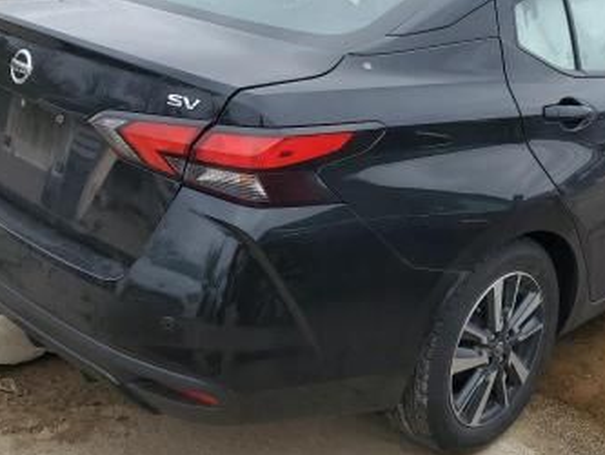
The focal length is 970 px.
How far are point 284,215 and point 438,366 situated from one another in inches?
30.5

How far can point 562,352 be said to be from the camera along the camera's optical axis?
3.98 m

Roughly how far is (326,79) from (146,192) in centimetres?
55

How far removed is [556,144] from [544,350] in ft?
2.49

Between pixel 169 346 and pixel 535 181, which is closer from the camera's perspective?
pixel 169 346

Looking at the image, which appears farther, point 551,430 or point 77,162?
point 551,430

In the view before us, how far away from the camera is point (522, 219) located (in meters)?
2.87

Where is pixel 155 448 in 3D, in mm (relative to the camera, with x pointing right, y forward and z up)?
(-456, 3127, -691)

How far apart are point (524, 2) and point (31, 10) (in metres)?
1.53

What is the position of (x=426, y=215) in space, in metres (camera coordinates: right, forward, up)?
(0.33, 2.61, 0.03)

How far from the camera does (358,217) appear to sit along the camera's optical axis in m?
2.48

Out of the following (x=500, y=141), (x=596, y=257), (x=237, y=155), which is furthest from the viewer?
(x=596, y=257)

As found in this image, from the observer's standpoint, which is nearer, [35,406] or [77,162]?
[77,162]

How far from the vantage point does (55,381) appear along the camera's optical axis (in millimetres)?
3454

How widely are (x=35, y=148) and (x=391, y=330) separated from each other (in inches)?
43.8

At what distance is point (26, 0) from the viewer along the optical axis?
3.15m

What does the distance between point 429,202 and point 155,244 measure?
73cm

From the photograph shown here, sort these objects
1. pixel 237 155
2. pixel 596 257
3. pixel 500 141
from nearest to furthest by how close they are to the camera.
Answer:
pixel 237 155 → pixel 500 141 → pixel 596 257

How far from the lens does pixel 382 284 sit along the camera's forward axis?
2581mm

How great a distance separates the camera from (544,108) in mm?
2967

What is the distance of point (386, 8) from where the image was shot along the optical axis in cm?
293

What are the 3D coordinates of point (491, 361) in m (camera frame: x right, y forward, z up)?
(0.61, 3.09, -0.43)

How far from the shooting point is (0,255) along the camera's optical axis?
284 centimetres
